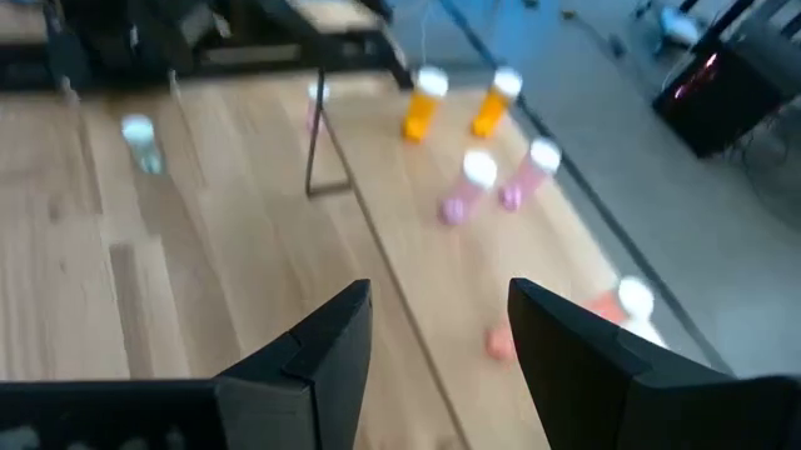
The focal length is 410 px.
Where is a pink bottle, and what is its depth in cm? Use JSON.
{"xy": [538, 166], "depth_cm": 31.8}
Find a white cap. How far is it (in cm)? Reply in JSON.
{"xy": [479, 166], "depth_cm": 29.0}
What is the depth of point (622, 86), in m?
2.541
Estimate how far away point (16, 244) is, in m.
0.370
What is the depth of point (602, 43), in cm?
278.4
